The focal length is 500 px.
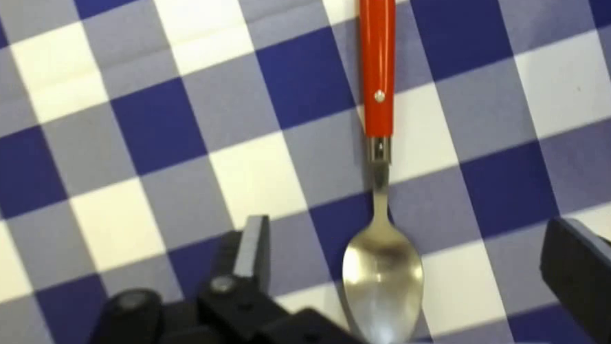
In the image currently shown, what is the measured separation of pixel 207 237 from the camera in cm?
27.0

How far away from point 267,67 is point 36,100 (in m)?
0.125

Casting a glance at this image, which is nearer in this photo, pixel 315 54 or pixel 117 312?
pixel 117 312

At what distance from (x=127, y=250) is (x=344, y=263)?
0.118 metres

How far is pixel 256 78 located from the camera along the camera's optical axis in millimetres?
259

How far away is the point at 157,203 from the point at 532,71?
0.204 m

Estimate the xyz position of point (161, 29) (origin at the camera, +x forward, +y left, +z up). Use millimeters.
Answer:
(260, 74, 73)

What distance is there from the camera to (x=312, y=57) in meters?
0.255

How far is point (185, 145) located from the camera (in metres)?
0.265

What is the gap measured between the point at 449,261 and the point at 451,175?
0.045m

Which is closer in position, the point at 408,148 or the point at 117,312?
the point at 117,312

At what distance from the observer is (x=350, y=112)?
257mm

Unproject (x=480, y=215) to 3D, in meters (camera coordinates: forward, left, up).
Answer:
(0.257, -0.090, -0.022)

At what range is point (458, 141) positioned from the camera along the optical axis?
0.254m

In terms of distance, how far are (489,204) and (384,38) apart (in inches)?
3.91

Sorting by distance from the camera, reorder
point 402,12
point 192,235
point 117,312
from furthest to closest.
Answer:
point 192,235 → point 402,12 → point 117,312

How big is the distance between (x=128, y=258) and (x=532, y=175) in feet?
0.710

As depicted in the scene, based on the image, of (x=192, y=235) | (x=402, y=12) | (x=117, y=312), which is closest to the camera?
(x=117, y=312)

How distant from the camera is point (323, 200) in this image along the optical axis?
0.263 m

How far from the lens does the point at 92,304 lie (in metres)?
0.279

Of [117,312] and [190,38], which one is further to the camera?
[190,38]

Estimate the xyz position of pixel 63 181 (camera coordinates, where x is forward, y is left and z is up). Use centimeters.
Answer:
(27.3, 13.1, -0.5)

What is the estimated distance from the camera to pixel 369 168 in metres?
0.259
